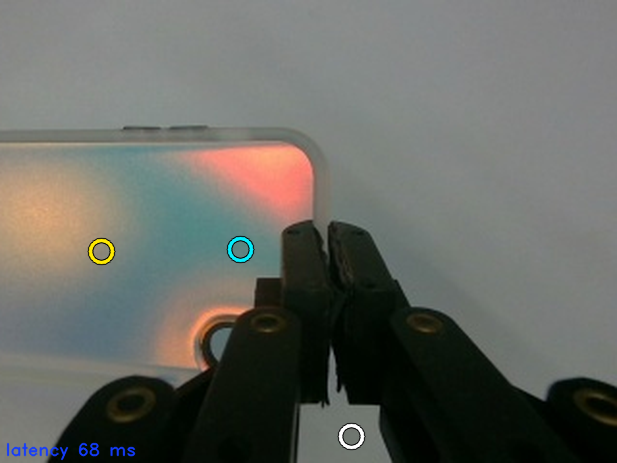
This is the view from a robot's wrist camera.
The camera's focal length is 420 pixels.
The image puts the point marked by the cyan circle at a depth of 0.102 metres.
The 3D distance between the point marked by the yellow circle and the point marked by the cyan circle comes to 0.036 metres.
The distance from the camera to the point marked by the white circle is 0.170 metres.
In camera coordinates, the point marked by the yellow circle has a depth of 0.103 metres.
